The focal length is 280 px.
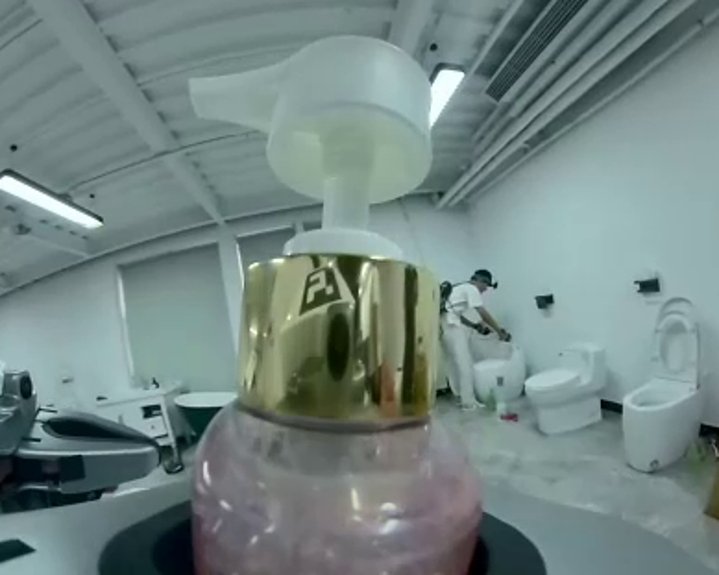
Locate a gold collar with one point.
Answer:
(335, 335)

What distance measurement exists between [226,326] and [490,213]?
11.327ft

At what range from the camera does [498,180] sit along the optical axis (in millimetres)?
3017

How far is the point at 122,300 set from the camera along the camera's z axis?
2.879m

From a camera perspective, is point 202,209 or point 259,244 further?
point 259,244

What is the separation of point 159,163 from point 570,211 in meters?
3.565

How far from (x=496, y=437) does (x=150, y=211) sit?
4.138 m

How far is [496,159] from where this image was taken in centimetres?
255.2

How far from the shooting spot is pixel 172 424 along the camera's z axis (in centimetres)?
241.6

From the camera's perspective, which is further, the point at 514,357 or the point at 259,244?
the point at 259,244

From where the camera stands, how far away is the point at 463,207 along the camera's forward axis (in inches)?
146.34

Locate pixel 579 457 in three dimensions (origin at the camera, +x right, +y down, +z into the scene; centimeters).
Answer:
(150.9, 106.7, 140.4)

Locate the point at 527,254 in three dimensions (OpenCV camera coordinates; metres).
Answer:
(1.791, -0.390, 2.801)

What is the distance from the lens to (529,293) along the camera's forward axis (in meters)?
2.828

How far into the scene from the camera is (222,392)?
2873 millimetres

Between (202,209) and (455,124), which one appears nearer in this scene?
(455,124)

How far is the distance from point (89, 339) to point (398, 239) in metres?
4.257

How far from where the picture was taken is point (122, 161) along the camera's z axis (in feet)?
5.852
